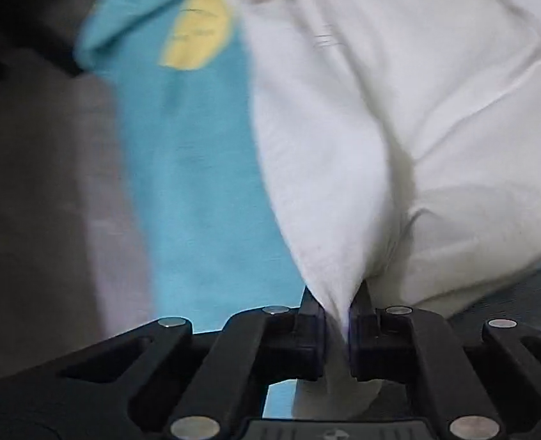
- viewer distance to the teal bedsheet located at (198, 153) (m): 0.333
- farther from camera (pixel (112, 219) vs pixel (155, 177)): pixel (112, 219)
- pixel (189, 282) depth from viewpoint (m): 0.327
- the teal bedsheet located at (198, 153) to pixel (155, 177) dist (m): 0.053
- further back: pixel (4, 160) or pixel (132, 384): pixel (4, 160)
